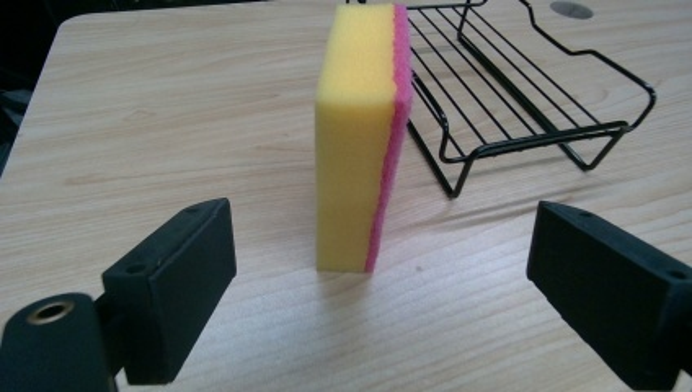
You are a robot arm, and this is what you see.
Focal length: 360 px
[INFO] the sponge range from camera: 12 cm
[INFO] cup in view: N
